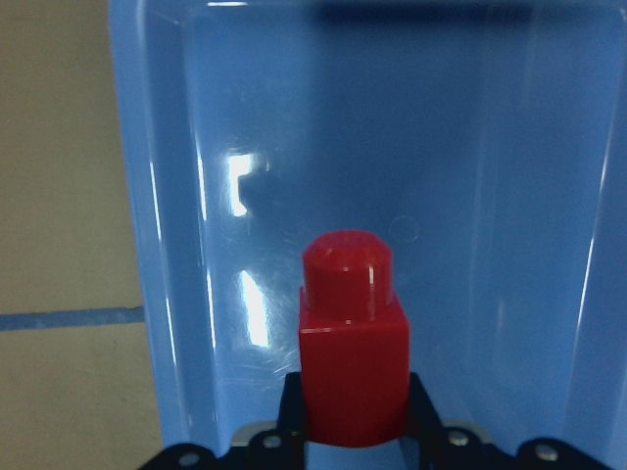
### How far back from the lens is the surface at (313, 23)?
8.4 inches.

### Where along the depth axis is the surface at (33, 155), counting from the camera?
Its depth is about 8.8 inches.

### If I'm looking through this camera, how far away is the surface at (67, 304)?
It's about 9.7 inches away.

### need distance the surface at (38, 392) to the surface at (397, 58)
Approximately 10.6 inches.

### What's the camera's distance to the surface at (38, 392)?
About 10.3 inches from the camera.

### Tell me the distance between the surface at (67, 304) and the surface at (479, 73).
About 9.7 inches.

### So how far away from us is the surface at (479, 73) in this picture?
I'd estimate 8.8 inches.

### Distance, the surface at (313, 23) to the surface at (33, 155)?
It's about 5.9 inches.

